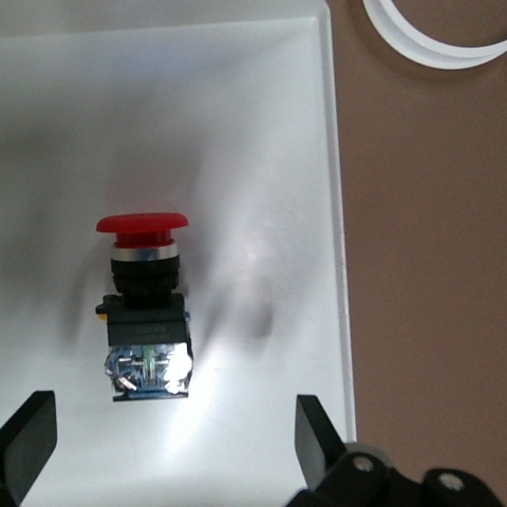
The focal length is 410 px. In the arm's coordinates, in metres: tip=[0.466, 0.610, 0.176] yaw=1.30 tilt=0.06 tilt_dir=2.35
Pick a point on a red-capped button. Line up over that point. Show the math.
Red-capped button: at (143, 307)
Going straight down, the gripper lands at: (180, 393)
Error right in the image ≈ -0.015 m
Error up in the image ≈ 0.037 m
Image right, in the arm's axes = (cos(yaw), sin(yaw)) = (cos(1.30), sin(1.30)) = (0.267, 0.964)
Image up, in the arm's axes = (-sin(yaw), cos(yaw)) = (-0.964, 0.267)
Move = error right · image right + error up · image up = -0.015 · (0.267, 0.964) + 0.037 · (-0.964, 0.267) = (-0.040, -0.005) m
New position = tip + move = (0.466, 0.610) + (-0.040, -0.005) = (0.426, 0.605) m
Distance to move = √((-0.040)² + (-0.005)²) = 0.040 m
Lined up before moving (within 0.02 m)? 0.040 ≥ 0.02, so no
